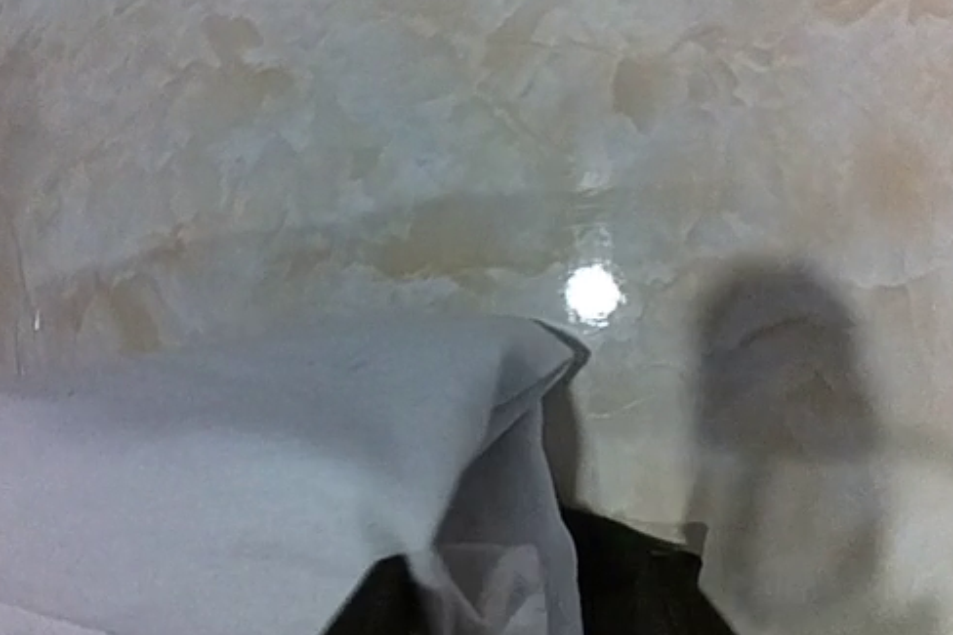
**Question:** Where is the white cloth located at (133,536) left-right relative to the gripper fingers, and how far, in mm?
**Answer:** left 116 mm

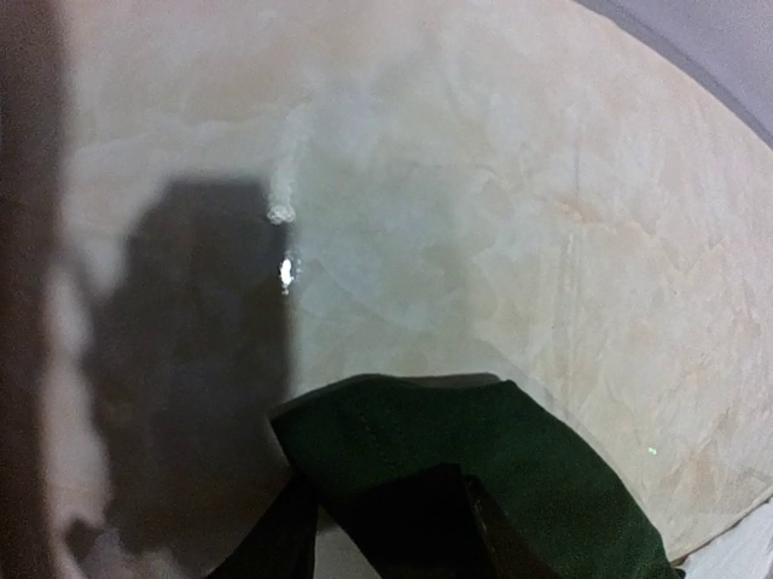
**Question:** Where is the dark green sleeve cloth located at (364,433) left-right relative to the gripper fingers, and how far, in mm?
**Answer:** left 5 mm

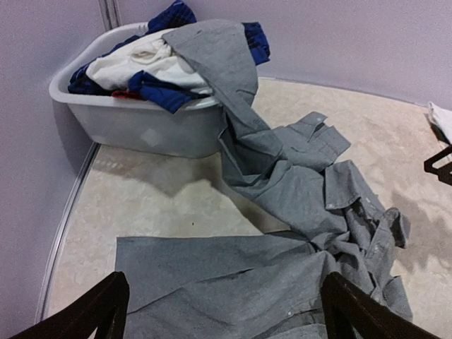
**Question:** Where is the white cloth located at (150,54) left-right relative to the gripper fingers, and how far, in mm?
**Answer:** left 108 mm

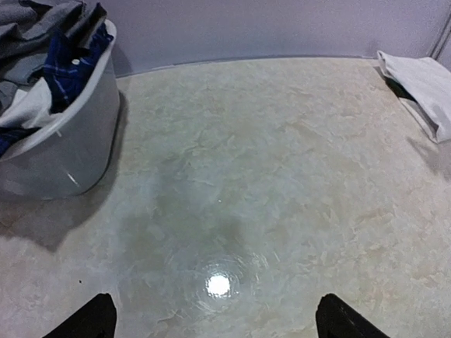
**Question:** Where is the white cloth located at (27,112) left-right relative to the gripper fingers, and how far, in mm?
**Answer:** left 178 mm

